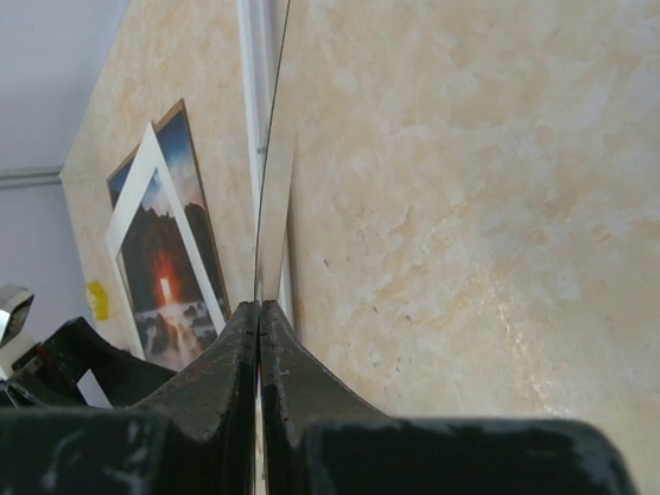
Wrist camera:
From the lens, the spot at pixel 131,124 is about 65.6 cm away.
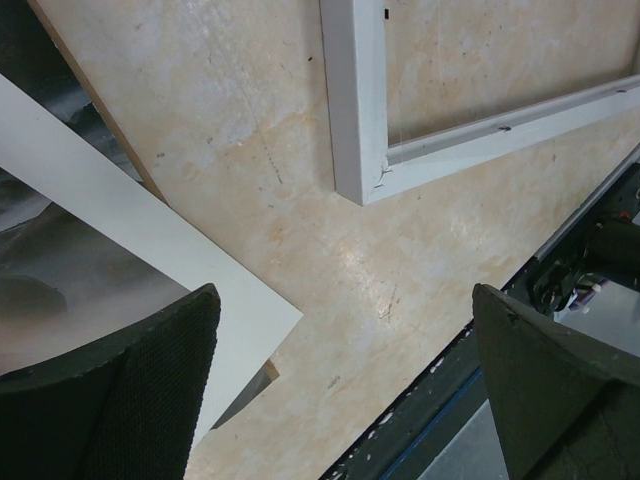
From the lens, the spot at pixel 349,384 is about 32.0 cm away.
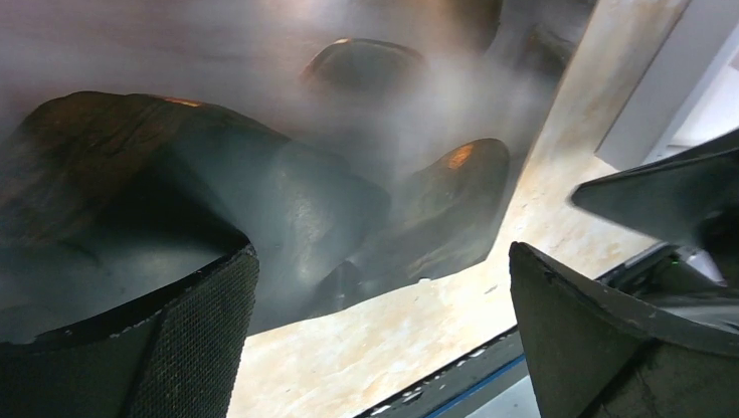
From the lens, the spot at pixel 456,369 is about 34.7 cm away.
